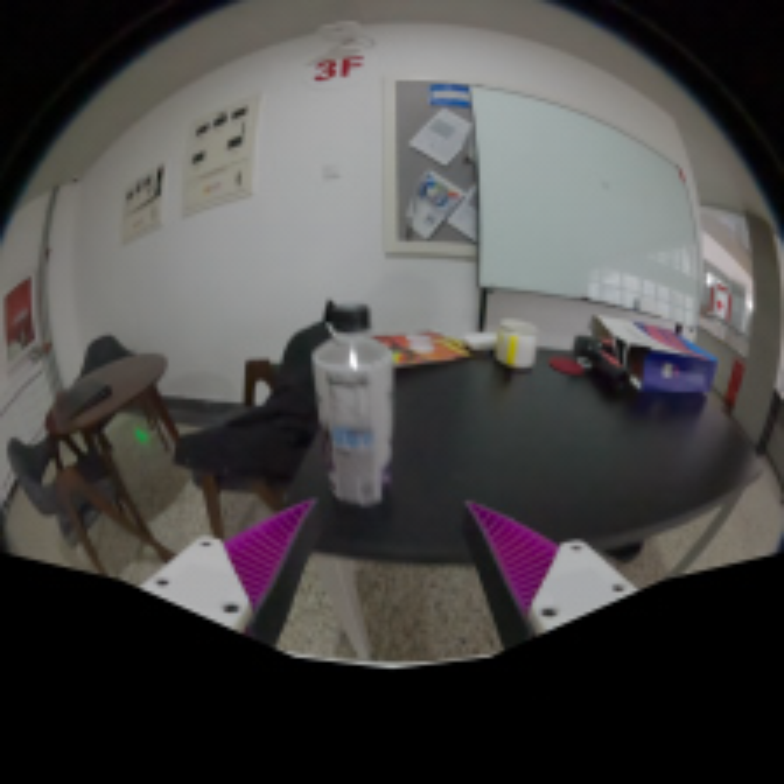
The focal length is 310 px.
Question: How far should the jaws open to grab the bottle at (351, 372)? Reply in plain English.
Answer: It measures about 0.058 m.

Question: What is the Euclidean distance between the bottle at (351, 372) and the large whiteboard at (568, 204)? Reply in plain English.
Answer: It's about 1.103 m.

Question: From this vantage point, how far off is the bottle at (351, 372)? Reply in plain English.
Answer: 0.228 m, roughly.

